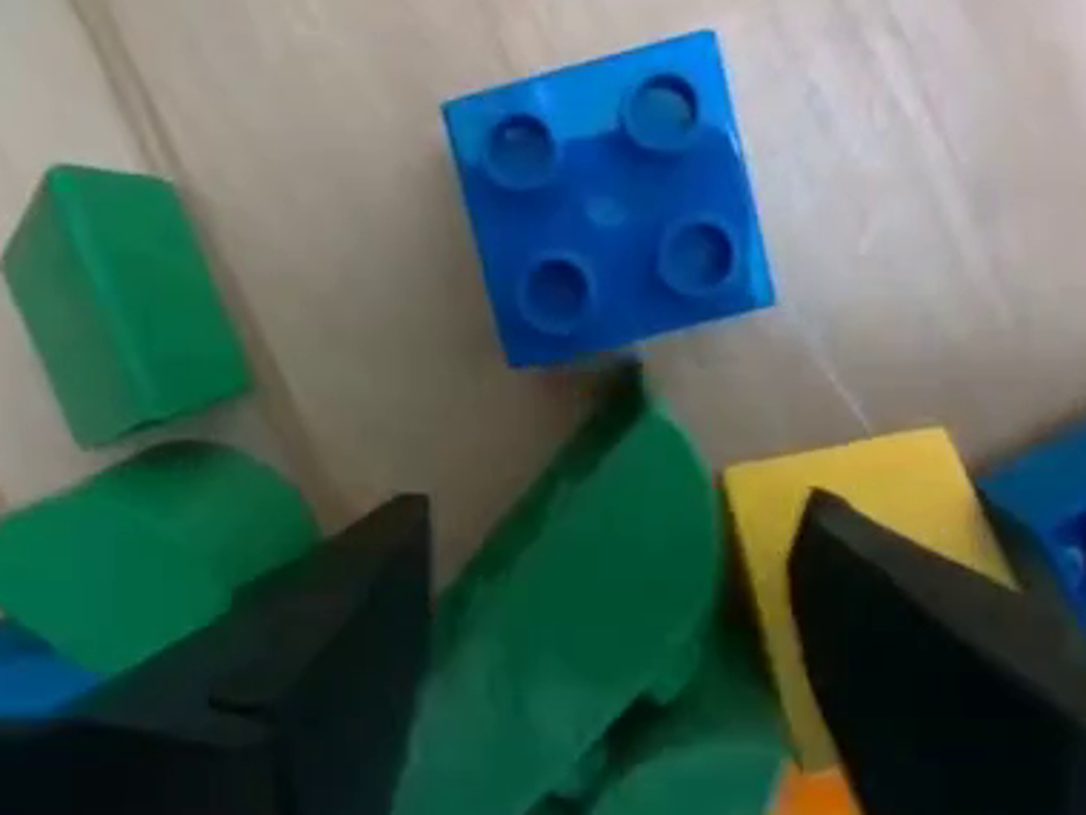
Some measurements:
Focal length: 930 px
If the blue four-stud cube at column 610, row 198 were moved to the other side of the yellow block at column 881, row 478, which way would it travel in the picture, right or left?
Right
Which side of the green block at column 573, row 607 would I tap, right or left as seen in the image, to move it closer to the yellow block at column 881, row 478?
Left
